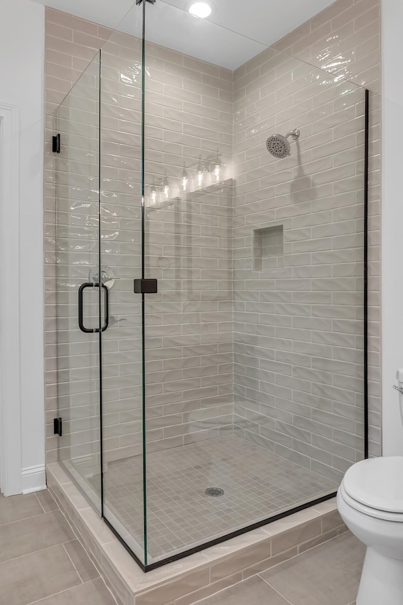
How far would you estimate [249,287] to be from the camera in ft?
6.51

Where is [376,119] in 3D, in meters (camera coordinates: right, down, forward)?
(0.85, -0.89, 2.02)

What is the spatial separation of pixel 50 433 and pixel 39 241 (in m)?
1.08

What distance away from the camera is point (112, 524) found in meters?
1.69

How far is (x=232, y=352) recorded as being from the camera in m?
2.00

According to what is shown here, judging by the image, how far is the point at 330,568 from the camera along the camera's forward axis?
5.34 feet

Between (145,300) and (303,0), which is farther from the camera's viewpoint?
(303,0)

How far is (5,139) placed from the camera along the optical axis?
221cm

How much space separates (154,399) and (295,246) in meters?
1.02

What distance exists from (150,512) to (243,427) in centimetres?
63

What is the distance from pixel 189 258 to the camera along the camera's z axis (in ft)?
5.80

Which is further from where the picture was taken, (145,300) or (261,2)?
(261,2)

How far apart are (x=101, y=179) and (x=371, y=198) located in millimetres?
1302

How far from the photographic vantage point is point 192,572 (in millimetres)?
1440

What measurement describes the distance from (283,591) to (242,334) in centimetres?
103

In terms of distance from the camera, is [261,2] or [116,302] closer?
[116,302]

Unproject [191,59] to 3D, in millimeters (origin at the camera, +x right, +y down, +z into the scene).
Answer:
(-44, -1022, 1748)

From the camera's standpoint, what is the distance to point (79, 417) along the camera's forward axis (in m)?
2.13

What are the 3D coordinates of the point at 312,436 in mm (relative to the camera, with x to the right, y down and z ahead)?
(554, 671, 2082)

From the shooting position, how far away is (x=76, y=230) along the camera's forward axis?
2180mm

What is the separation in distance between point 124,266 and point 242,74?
112 centimetres
